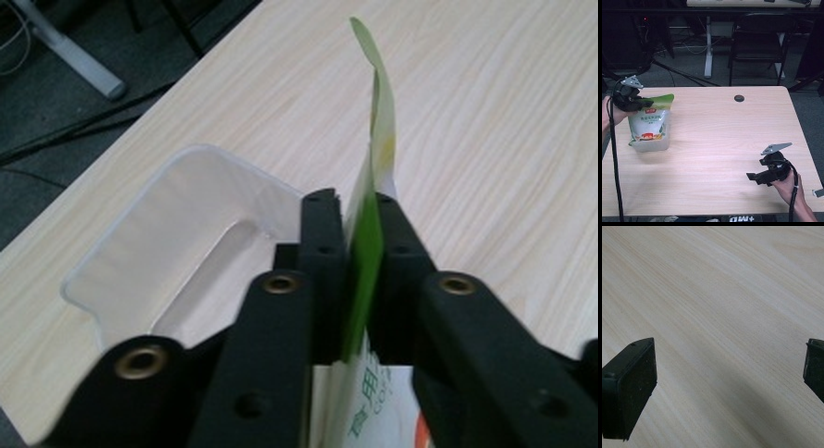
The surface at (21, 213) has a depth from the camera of 49.7 inches.
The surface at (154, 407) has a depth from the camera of 2.1 inches.
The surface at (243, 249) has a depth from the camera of 12.8 inches.
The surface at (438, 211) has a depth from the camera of 12.0 inches.
